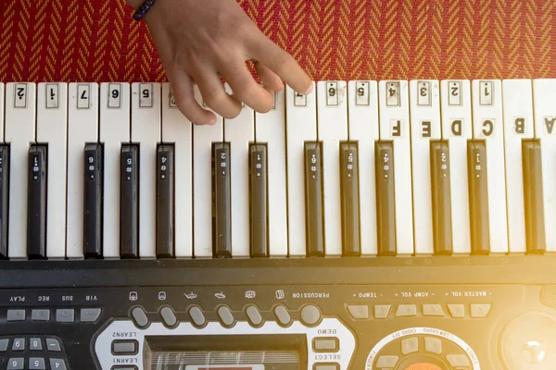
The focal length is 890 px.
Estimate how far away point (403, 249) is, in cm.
64.8
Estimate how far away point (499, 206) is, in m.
0.65
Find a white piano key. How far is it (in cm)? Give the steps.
Pixel: (111, 158)
Edges: (109, 256), (115, 82)
Span in the image = √((115 - 109)² + (256 - 82)²) = 174 px
Actual span ≈ 12.8 cm
Depth = focal length × actual span / span in the image = 890 × 12.8 / 174 = 65.5 cm
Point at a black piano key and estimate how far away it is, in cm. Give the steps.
Pixel: (165, 202)
Edges: (165, 144), (165, 257)
Span in the image = 257 - 144 = 113 px
Actual span ≈ 8.2 cm
Depth = focal length × actual span / span in the image = 890 × 8.2 / 113 = 64.6 cm
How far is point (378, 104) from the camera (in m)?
0.66
